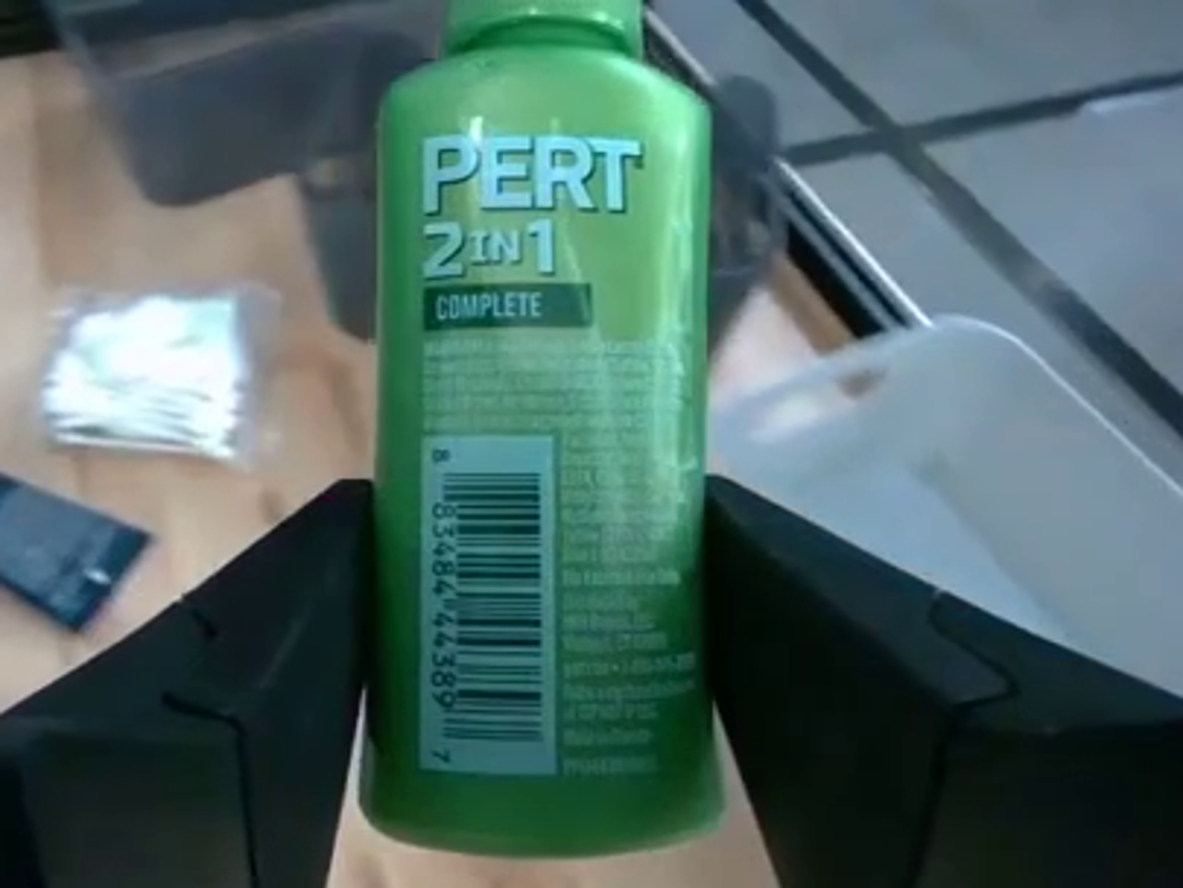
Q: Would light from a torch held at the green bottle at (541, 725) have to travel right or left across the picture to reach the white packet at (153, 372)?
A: Left.
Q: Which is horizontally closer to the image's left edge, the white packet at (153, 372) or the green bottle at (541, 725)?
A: The white packet.
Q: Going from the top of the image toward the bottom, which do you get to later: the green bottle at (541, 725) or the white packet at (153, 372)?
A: The green bottle.
